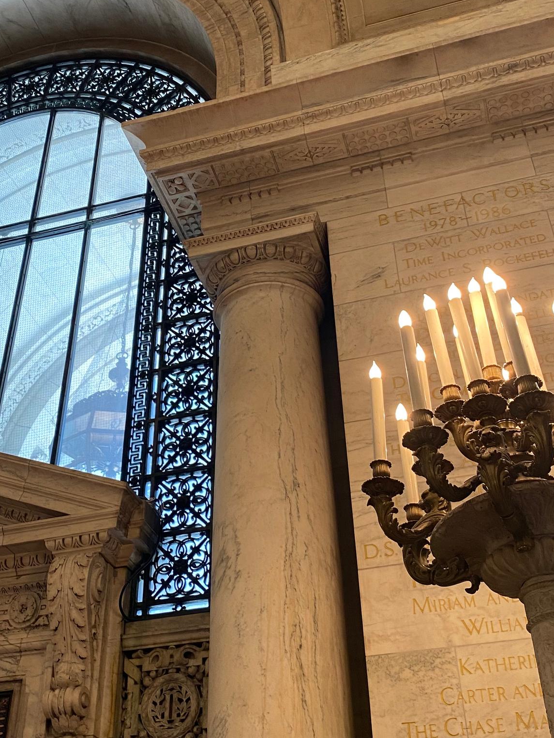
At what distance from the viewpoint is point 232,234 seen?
252 inches

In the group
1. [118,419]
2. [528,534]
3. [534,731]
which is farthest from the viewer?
[118,419]

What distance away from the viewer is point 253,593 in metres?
4.88

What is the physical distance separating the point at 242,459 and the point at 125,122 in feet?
8.73

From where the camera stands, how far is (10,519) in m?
6.79

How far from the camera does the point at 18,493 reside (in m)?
6.70

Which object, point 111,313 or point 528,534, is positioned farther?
point 111,313

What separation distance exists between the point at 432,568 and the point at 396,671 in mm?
2086

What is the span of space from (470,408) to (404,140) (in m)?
4.12

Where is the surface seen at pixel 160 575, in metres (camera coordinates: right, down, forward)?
(-0.75, 1.33, 6.59)

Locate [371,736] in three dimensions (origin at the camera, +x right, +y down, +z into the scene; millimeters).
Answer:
(429, 1673, 4777)

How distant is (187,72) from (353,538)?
557 cm

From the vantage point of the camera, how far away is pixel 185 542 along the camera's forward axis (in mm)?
6722

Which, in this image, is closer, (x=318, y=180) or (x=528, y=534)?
(x=528, y=534)

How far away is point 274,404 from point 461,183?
1814 mm

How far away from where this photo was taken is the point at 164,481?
7114 millimetres

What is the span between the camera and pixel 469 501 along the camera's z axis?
8.12ft

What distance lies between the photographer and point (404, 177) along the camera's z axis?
6.30 m

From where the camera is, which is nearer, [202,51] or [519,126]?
[519,126]

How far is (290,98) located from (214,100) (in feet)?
1.69

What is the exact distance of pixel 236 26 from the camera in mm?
8045

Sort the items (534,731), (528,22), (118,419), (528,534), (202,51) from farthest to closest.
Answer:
(202,51), (118,419), (528,22), (534,731), (528,534)

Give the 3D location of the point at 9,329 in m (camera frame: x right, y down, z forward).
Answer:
(-2.26, -0.34, 8.48)
